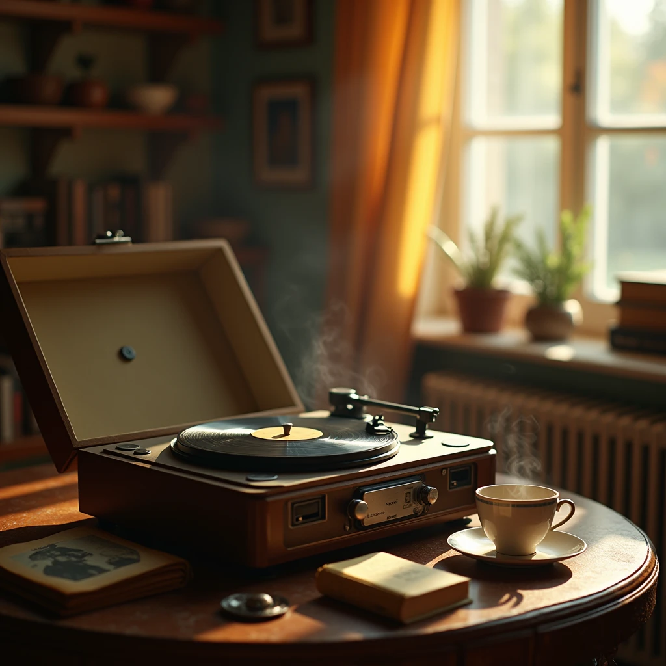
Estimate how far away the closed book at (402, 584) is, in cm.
105.2
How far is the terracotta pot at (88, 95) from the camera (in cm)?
281.1
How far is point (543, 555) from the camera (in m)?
1.219
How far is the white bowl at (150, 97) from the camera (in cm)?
297.7
